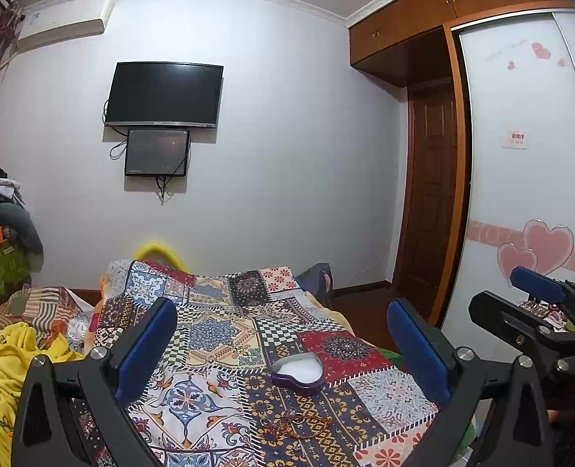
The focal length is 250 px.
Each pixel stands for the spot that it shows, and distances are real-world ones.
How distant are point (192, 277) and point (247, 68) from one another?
4.642ft

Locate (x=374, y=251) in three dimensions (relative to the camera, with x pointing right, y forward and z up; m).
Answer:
(0.807, 2.243, -0.173)

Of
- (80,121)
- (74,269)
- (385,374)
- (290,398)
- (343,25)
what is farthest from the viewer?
(343,25)

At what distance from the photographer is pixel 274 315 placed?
0.81 m

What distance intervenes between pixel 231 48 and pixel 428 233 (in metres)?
2.11

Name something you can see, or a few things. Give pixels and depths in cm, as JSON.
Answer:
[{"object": "wooden door", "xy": [432, 219], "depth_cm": 185.1}, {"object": "purple heart-shaped tin", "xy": [298, 372], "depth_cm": 41.3}, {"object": "patterned bedspread", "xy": [216, 333], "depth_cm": 54.0}]

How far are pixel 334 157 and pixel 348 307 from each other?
1.22 m

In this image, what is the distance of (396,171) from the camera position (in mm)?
2174

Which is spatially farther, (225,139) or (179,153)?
(225,139)

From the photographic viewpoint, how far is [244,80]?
1.46 meters

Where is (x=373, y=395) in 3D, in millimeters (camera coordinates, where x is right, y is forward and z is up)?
(150, 350, -282)

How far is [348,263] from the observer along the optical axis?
7.004 feet

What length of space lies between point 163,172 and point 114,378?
4.887 ft

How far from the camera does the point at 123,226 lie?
1.34 meters

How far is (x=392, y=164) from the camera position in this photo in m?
2.13

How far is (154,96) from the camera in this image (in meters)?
1.19

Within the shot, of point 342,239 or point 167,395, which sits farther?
point 342,239

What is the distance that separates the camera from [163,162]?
1312 millimetres
